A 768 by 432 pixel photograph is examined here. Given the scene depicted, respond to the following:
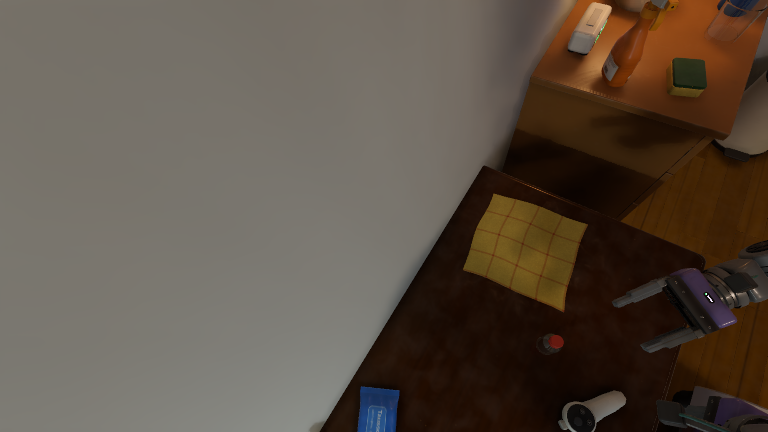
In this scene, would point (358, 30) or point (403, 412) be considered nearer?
point (358, 30)

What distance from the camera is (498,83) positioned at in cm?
69.3

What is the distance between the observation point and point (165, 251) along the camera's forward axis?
7.72 inches

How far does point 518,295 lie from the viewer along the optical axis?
793 mm

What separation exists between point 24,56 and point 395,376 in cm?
77.5

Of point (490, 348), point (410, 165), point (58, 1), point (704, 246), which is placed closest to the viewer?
point (58, 1)

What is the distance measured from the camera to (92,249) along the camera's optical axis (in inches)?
6.34

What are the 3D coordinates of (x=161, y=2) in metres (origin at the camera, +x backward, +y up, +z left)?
(-0.140, 0.090, 0.093)

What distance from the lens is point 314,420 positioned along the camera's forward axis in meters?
0.654

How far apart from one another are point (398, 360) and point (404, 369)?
23 mm

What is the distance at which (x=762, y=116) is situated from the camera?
1.395m

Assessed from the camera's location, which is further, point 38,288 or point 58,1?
point 38,288

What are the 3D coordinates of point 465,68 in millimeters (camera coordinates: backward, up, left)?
(-486, 215, -119)

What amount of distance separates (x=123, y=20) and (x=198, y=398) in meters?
0.290

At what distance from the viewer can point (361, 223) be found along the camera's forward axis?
1.375 feet

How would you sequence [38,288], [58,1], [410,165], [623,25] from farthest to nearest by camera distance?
[623,25] > [410,165] > [38,288] > [58,1]

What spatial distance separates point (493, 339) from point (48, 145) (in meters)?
0.795

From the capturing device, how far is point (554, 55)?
0.915m

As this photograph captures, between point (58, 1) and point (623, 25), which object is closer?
point (58, 1)

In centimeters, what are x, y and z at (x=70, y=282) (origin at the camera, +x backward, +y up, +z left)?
(-15.9, -3.2, 14.9)

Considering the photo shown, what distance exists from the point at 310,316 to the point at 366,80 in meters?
0.283

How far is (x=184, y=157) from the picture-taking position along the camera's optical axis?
180mm

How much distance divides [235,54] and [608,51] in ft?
3.444
